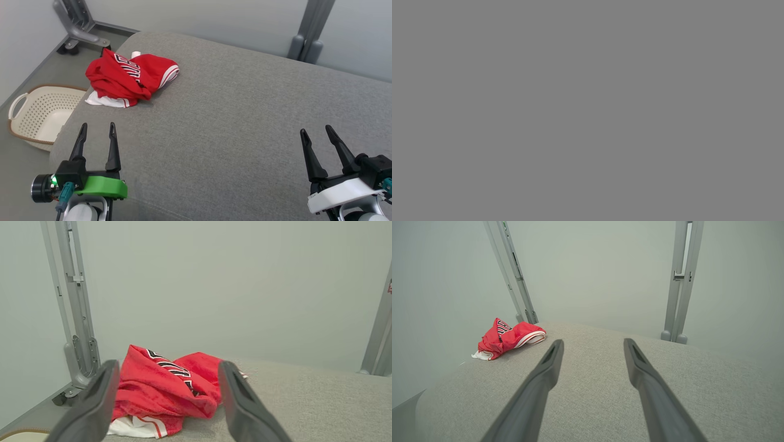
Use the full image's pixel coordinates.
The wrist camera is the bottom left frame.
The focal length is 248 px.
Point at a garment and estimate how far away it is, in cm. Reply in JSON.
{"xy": [165, 391], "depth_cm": 32.4}
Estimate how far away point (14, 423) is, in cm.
82.4
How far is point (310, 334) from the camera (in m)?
0.73
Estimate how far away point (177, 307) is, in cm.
86.4
